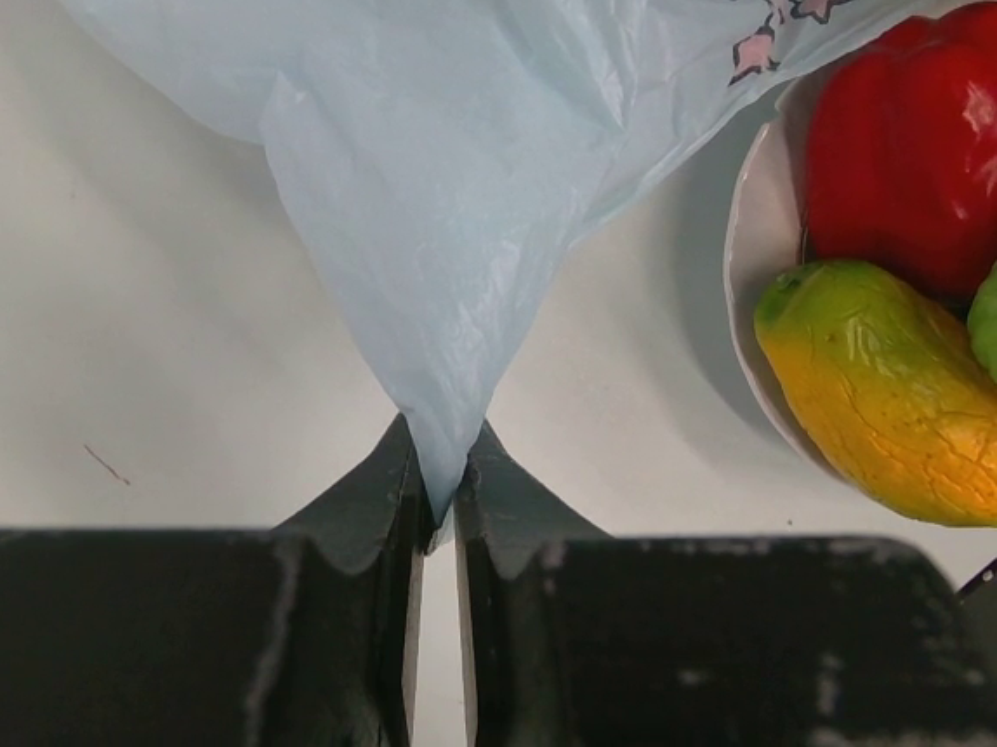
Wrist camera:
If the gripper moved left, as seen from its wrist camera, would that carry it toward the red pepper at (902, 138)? No
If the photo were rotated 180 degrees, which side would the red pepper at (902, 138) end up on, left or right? Left
